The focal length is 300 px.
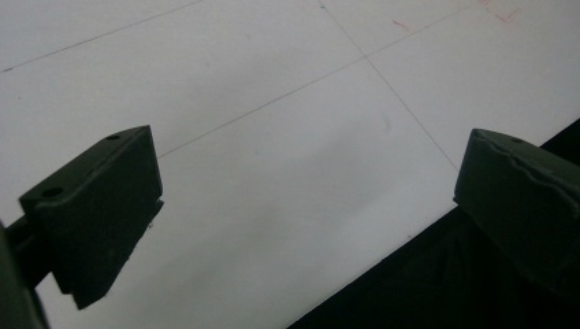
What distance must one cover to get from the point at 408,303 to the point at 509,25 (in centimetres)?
21.7

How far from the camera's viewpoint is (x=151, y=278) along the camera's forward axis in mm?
137

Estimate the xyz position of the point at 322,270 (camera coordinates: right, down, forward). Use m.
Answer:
(0.016, 0.052, 0.147)

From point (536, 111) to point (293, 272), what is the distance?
0.193 meters

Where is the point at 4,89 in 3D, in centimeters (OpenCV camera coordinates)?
(-15.8, -4.1, 16.3)

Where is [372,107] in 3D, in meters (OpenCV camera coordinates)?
(0.051, -0.035, 0.184)

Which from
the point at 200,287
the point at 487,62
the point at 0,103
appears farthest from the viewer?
the point at 487,62

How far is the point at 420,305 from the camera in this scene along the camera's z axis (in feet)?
0.480

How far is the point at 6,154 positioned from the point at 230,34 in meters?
0.139

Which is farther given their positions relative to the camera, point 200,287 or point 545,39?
point 545,39

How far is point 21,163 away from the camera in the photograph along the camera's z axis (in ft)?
0.491

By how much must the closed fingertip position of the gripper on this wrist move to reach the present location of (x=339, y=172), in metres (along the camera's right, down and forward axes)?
(0.023, 0.009, 0.059)

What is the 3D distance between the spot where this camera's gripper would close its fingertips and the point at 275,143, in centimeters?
6.3

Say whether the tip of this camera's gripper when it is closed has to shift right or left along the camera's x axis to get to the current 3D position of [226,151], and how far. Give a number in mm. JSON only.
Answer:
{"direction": "left", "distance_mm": 40}

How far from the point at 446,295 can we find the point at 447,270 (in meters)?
0.012

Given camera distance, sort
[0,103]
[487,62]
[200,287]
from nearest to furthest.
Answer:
[200,287]
[0,103]
[487,62]

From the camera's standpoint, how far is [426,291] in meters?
0.149

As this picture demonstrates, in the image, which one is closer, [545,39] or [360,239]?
[360,239]

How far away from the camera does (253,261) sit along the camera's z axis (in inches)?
5.71

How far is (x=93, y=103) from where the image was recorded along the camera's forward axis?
0.544 ft

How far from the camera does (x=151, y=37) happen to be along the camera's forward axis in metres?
0.185

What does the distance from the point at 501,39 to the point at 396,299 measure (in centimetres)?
20.2

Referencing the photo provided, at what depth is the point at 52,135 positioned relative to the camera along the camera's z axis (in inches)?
6.17

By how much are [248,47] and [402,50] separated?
105mm

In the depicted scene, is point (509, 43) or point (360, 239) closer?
point (360, 239)

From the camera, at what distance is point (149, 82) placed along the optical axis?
17.4 centimetres

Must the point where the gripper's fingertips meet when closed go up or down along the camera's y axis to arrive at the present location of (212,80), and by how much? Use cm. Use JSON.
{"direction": "up", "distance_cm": 4.6}
